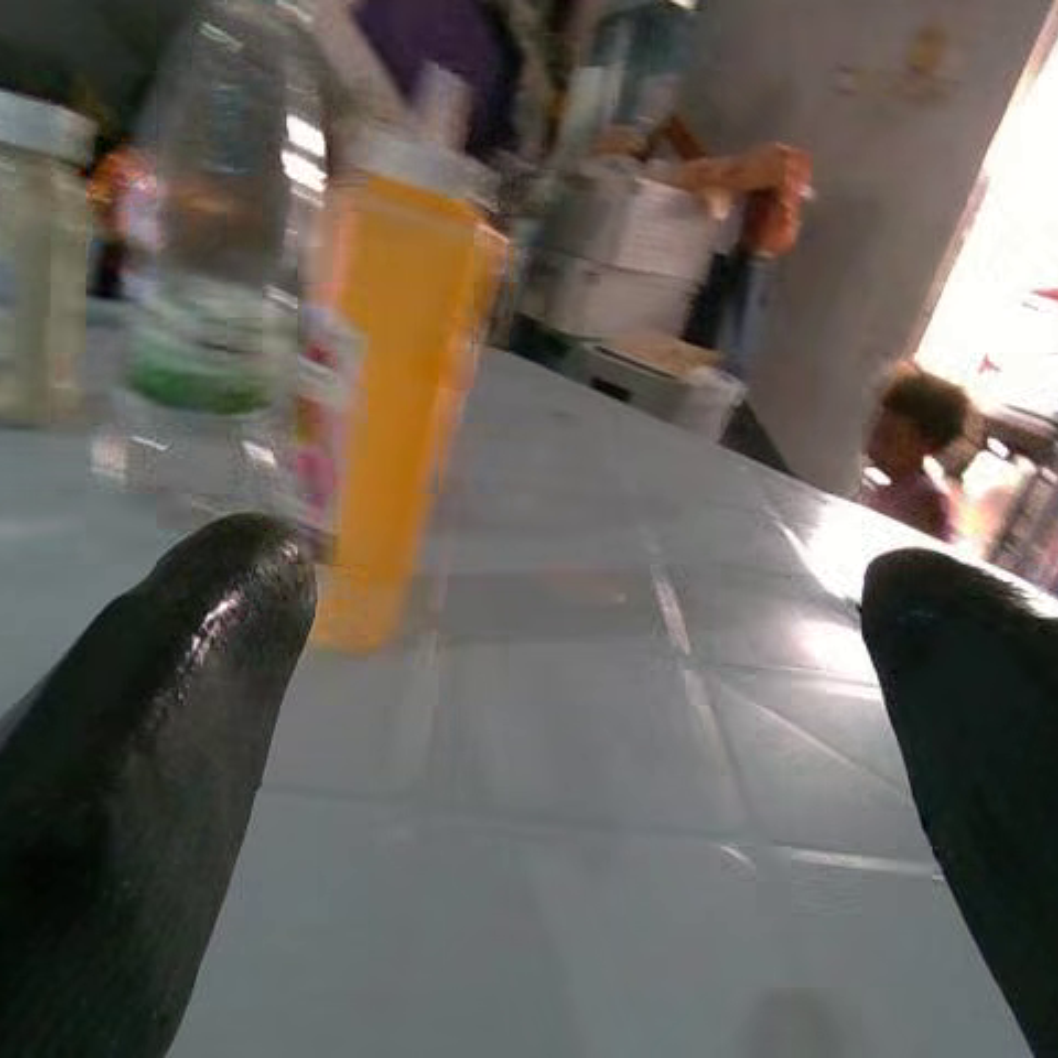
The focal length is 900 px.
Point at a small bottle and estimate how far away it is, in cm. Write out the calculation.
Position in the image: (16, 241)
Edge pixels: (9, 424), (23, 98)
Apparent size = √((23 − 9)² + (424 − 98)²) = 326 px
Actual size ≈ 13.7 cm
Distance = focal length × actual size ÷ apparent size = 900 × 13.7 ÷ 326 = 37.8 cm
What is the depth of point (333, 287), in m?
0.268
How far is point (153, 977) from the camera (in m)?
0.068
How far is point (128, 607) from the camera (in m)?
0.076
